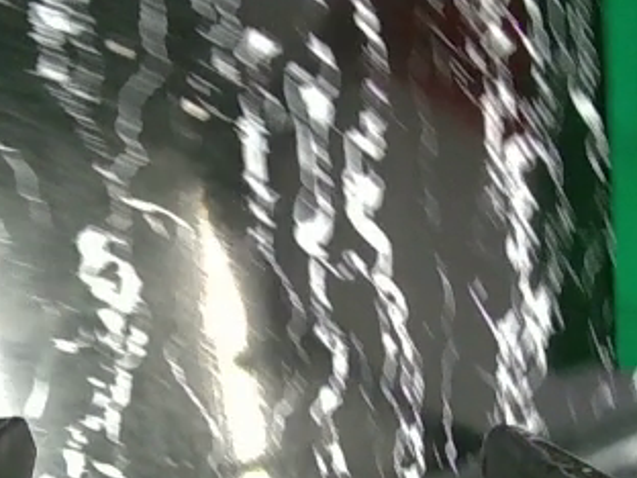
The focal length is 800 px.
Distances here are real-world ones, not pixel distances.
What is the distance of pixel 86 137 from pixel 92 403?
0.133 m

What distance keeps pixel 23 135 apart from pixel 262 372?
0.184 meters

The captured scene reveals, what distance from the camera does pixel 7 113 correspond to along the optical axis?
372 millimetres

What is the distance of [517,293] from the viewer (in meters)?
0.582

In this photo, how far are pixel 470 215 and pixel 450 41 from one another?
113 mm

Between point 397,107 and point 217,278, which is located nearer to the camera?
point 217,278

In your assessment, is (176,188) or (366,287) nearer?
(176,188)

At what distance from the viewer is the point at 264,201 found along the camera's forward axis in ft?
1.495

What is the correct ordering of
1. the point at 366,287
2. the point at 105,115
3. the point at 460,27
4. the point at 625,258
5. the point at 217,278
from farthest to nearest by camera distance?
the point at 625,258 → the point at 460,27 → the point at 366,287 → the point at 217,278 → the point at 105,115

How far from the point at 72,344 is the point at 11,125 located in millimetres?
109

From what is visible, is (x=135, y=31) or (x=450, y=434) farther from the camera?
(x=450, y=434)

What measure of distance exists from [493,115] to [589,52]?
0.369ft

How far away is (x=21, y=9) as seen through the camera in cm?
37.7

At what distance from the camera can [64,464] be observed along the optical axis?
0.387 metres

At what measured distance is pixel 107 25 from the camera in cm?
40.1

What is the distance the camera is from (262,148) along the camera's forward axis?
45.4 cm

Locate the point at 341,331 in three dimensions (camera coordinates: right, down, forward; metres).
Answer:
(0.014, 0.058, 0.489)

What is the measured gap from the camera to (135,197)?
1.343 ft

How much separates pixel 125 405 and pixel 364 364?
0.528 ft

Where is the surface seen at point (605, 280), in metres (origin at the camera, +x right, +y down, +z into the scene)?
(0.225, 0.034, 0.640)

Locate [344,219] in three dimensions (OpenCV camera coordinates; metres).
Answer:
(0.015, -0.011, 0.488)

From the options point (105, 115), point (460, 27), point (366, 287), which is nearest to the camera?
point (105, 115)

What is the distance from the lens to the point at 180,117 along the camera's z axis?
1.392 feet
